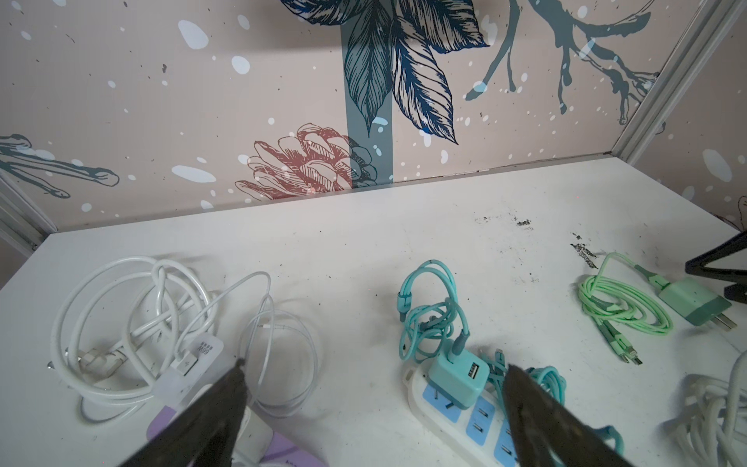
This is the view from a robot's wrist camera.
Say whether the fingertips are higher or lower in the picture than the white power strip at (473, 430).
higher

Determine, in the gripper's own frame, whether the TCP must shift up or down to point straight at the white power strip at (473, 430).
down

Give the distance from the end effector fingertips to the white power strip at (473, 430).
~0.189 m

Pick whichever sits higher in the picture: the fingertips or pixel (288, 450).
the fingertips

